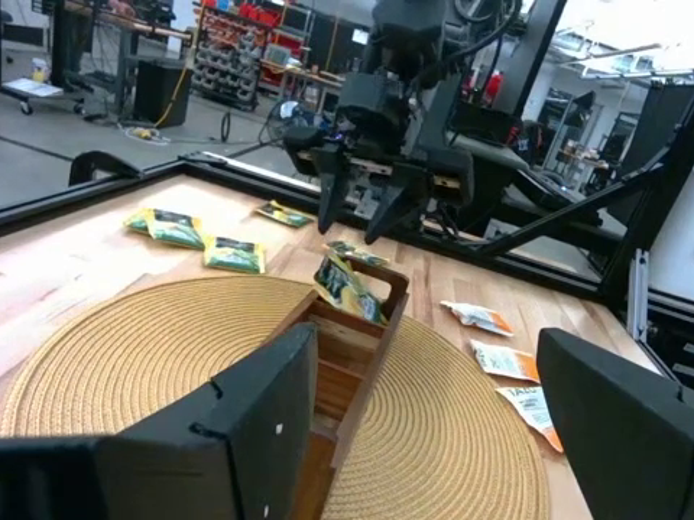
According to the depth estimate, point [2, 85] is 322.8 centimetres from the camera.
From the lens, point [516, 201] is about 87.0 centimetres away.
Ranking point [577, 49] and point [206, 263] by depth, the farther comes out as point [577, 49].
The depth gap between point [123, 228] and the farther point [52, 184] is 188.2 centimetres.
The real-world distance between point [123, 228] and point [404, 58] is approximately 33.4 centimetres.
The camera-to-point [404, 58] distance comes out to 39.4 centimetres.
